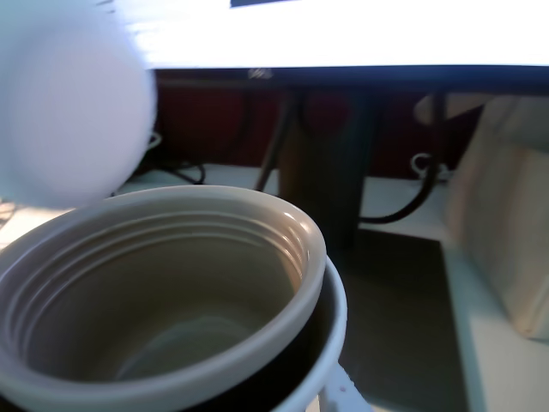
Query: How far back from the lens is point 471,372?
(1) 31.7 centimetres
(2) 63.6 centimetres
(3) 15.8 centimetres
(4) 127.4 centimetres
Result: 3
Query: Point 448,328 — depth?
(1) 18.0 centimetres
(2) 30.5 centimetres
(3) 51.9 centimetres
(4) 10.6 centimetres
Result: 1
Query: Estimate the distance from the camera to point 485,367.
(1) 16.0 centimetres
(2) 38.6 centimetres
(3) 24.9 centimetres
(4) 10.3 centimetres
Result: 1
Query: How far does point 485,367 sit from point 471,372? Measure in centimetres.
Result: 1.0 centimetres.
Query: For this image, determine the depth of point 376,255.
(1) 81.6 centimetres
(2) 24.7 centimetres
(3) 44.9 centimetres
(4) 13.6 centimetres
Result: 2
